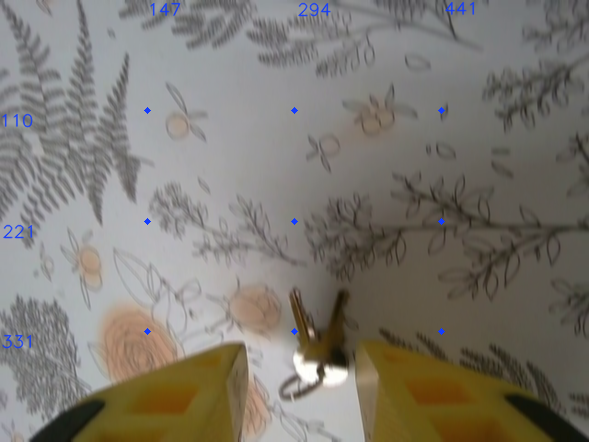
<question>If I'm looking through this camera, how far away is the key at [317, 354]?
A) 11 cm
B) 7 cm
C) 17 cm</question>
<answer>A)</answer>
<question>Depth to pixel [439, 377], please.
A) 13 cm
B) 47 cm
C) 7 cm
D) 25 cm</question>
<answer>C)</answer>
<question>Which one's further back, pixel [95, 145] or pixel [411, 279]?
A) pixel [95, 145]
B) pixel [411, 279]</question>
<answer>A)</answer>
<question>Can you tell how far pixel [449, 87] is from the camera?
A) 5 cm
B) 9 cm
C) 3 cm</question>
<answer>B)</answer>
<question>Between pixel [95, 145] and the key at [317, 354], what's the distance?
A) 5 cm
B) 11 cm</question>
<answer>B)</answer>
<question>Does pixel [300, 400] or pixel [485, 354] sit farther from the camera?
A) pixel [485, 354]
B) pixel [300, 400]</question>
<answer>B)</answer>
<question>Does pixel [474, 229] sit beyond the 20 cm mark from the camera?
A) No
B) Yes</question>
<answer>A)</answer>
